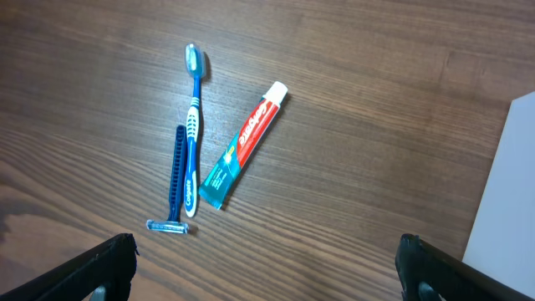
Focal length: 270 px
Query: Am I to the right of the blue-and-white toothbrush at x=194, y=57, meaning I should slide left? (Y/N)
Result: Y
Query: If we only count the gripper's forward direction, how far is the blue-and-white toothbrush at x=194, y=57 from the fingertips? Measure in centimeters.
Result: 24.0cm
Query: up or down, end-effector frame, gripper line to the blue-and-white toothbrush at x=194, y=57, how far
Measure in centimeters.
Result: Up by 3.4cm
